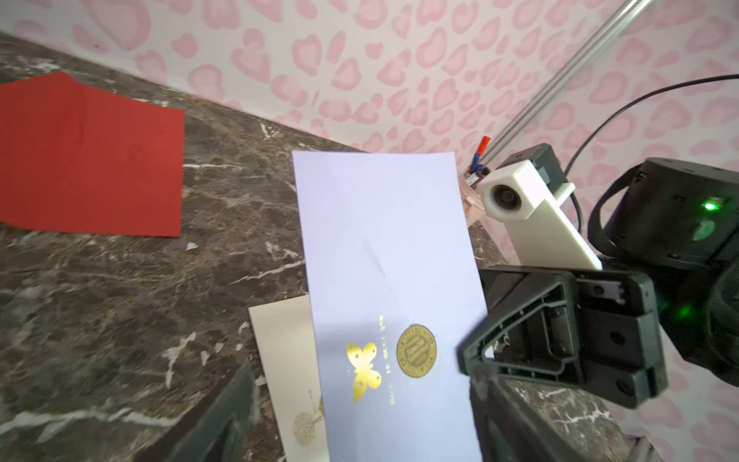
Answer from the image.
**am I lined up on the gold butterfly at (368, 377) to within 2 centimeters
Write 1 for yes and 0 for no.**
0

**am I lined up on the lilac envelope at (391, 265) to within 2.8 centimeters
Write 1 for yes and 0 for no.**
1

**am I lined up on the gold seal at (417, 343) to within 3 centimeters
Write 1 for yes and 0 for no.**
0

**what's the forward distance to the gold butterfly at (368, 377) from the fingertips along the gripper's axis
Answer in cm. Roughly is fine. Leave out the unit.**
2

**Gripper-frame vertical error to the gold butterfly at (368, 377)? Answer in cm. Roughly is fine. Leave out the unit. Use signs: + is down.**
3

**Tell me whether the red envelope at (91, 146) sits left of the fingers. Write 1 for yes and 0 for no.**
1

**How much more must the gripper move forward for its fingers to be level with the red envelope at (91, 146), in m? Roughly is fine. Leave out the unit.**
0.23

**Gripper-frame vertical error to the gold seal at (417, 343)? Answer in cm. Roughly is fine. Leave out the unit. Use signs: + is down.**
3

